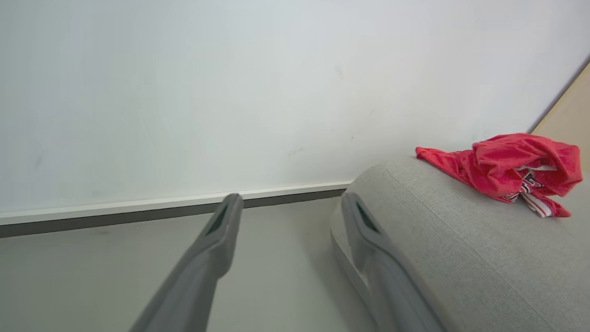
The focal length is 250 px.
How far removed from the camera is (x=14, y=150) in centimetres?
41.5

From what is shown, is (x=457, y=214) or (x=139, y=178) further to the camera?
(x=139, y=178)

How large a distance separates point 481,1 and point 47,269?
4.072ft

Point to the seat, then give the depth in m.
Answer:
(458, 261), 0.388 m

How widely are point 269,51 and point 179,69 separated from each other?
0.186m

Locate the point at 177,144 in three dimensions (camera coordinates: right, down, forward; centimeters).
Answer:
(-26.8, -5.0, 55.5)

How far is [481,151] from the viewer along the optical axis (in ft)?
1.526

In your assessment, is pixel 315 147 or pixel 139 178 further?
pixel 315 147

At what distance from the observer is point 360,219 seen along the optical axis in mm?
87

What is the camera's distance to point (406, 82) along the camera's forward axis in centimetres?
75.0

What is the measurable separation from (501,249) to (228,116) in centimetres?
57.2

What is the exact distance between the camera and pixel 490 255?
1.235 ft

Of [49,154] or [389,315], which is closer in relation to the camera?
[389,315]

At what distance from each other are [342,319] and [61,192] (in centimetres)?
69.6

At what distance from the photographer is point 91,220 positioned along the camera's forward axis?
1.839ft

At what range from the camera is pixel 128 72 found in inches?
17.09

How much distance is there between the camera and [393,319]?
5.9 cm

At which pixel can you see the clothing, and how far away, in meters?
(514, 168), 0.435 meters

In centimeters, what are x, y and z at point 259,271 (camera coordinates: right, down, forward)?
(-9.1, 26.8, 60.8)
